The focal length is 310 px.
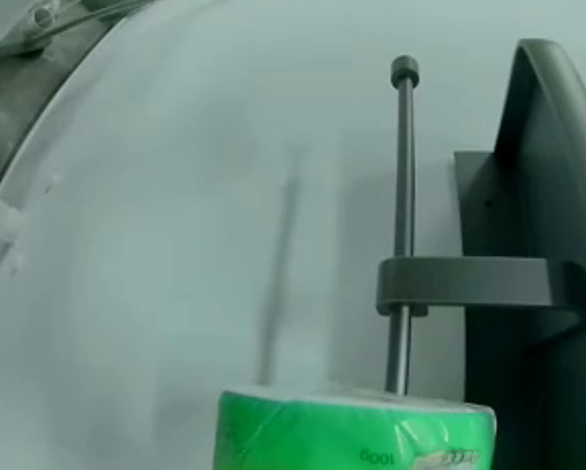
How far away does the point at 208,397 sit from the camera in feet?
0.636

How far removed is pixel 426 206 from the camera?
211 mm

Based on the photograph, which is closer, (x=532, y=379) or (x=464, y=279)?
(x=464, y=279)

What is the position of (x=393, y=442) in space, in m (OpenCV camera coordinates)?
(0.019, 0.040, 0.048)

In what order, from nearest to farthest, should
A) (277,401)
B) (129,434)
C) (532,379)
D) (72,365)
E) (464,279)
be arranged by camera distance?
(277,401)
(464,279)
(532,379)
(129,434)
(72,365)

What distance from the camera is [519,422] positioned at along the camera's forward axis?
114mm

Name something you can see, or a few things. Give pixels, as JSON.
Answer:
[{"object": "bare rod", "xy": [403, 220]}]

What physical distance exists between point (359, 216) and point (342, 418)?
18.4 centimetres

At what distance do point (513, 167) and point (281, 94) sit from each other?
0.249m

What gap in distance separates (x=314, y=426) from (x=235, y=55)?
512 mm

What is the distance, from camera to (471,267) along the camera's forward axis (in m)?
0.098

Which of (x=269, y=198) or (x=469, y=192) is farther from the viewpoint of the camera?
(x=269, y=198)

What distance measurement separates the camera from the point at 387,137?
0.852 feet

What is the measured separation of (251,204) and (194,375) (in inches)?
5.73

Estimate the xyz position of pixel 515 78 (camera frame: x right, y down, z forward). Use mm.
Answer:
(128, -105, 160)

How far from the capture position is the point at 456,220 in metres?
0.197

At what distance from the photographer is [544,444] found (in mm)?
101

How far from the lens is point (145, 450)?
191mm
